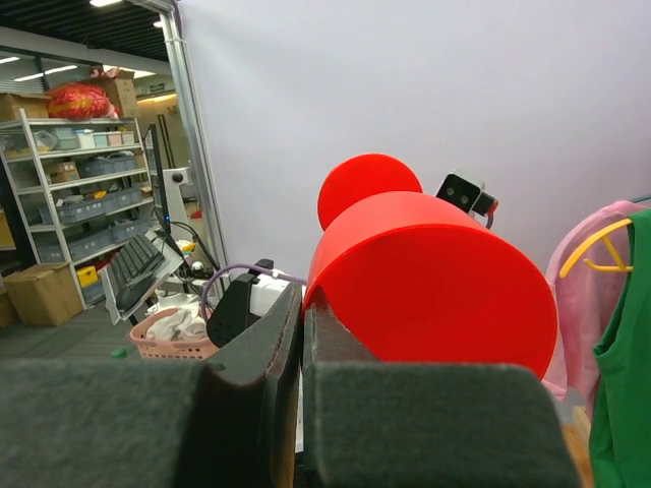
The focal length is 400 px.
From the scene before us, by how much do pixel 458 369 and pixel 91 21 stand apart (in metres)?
4.899

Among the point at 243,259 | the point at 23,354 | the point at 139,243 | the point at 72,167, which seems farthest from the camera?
the point at 72,167

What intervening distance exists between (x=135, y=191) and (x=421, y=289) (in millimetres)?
4791

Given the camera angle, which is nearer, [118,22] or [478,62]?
[478,62]

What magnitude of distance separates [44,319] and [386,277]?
425.7 centimetres

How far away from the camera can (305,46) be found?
760 millimetres

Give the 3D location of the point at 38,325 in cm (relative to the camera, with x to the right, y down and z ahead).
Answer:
(-259.0, 76.9, 356.5)

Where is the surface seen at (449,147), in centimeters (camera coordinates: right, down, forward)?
(23.9, -17.7, 74.7)

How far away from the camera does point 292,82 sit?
786mm

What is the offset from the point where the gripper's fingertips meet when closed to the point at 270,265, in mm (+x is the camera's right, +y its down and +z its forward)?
(-72, 17, 446)

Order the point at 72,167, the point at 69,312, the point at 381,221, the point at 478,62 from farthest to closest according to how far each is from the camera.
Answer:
the point at 72,167 → the point at 69,312 → the point at 478,62 → the point at 381,221

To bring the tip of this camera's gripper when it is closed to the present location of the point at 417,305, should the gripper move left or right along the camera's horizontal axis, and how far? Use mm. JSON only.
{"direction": "right", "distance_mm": 46}

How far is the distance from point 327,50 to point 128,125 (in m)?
4.296

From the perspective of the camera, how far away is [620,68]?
64.5 cm

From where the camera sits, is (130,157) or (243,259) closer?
(243,259)

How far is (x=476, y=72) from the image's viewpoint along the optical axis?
69.9 centimetres

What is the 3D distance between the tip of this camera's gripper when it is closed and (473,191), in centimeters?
33.3

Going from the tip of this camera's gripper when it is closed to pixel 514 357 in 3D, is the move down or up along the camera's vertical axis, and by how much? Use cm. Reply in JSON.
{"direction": "down", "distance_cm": 2.0}

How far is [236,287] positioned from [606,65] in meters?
0.695

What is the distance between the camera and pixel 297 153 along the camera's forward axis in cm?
82.6

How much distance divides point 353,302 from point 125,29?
16.249 ft

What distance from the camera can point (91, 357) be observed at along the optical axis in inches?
114.16

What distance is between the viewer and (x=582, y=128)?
68.4 cm

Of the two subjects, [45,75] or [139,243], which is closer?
[139,243]

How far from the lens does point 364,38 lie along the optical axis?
28.71 inches

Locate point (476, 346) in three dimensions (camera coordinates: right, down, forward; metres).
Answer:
(0.058, 0.040, 0.149)

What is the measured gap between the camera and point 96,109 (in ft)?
12.993
